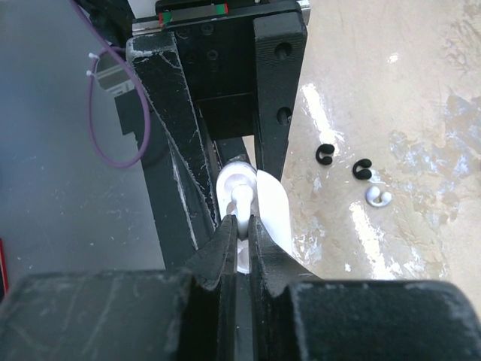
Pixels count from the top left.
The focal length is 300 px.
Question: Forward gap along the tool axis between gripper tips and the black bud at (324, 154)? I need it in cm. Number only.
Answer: 19.2

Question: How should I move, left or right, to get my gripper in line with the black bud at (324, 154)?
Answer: right

